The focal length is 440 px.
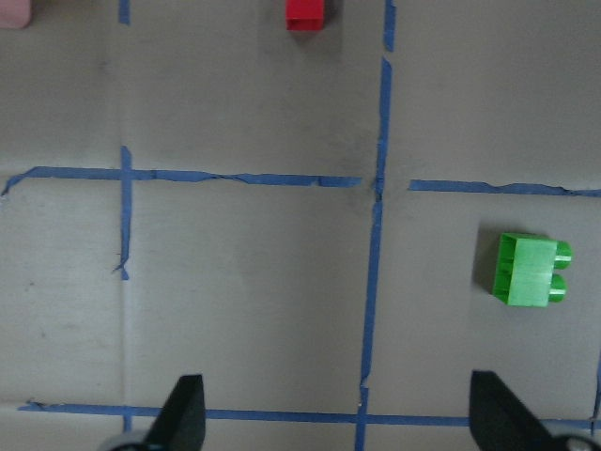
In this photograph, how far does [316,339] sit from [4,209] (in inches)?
12.98

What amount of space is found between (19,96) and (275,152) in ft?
0.800

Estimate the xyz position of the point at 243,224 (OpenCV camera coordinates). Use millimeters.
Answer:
(-57, -1, 422)

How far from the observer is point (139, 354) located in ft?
1.448

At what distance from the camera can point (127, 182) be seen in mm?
416

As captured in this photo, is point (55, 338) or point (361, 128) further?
point (55, 338)

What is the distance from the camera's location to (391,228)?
0.422 meters

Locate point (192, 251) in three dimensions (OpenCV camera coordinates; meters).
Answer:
(-0.107, 0.025, 0.426)

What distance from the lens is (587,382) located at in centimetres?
44.6

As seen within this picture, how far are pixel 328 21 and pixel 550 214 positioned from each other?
27.8cm

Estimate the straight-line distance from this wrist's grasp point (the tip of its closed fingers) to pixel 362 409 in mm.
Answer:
323

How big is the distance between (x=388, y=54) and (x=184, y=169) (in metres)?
0.217

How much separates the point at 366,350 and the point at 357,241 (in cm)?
11.3

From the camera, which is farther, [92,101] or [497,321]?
[497,321]

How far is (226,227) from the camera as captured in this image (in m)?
0.422

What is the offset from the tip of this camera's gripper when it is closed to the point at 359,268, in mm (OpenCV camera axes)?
(44, -16, 268)

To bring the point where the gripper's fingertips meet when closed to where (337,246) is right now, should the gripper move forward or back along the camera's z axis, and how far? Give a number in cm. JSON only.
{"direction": "forward", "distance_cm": 26.5}

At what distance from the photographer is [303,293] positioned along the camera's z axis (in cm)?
43.2

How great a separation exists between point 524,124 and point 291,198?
0.750ft

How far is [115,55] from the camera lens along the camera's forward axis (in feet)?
1.308

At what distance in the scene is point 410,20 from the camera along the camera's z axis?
39.4 cm

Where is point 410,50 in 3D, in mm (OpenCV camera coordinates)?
(99, -160, 398)

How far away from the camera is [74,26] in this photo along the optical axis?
0.395 m

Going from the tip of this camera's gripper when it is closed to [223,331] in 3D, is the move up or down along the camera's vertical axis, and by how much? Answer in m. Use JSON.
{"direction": "down", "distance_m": 0.048}

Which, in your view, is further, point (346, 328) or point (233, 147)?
point (346, 328)
